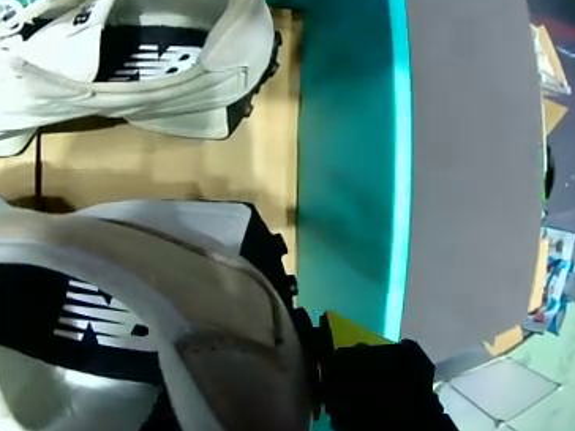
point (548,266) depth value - 114 cm.
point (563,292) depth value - 109 cm.
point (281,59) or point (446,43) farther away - Point (446,43).
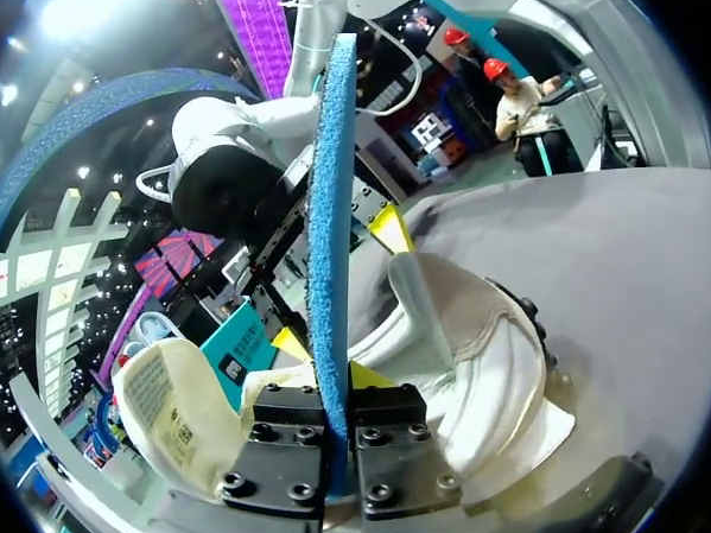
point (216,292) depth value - 585 cm.
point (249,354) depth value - 48 cm.
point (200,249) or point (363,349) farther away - Point (200,249).
